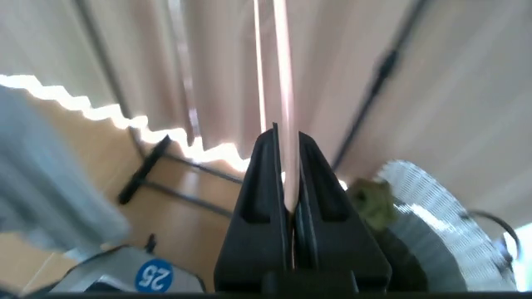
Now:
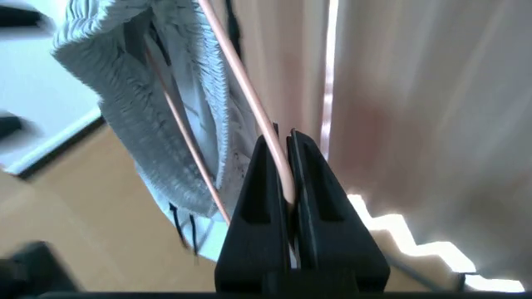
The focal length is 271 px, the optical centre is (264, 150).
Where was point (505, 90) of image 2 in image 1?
[304, 20]
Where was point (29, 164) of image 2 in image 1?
out of view
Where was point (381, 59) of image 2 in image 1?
out of view
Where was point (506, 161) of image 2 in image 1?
[319, 81]
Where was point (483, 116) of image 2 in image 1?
[296, 44]
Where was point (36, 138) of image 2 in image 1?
out of view
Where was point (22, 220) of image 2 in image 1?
out of view
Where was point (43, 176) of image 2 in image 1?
out of view
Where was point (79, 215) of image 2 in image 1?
out of view
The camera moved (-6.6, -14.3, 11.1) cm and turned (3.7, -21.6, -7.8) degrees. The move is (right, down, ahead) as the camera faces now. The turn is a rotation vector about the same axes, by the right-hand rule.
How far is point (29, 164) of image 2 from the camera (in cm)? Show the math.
Same point in image 1: out of view, so can't triangulate
Depth ≈ 147.7 cm
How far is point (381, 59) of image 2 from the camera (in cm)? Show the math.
Same point in image 1: out of view, so can't triangulate
Depth ≈ 59.4 cm
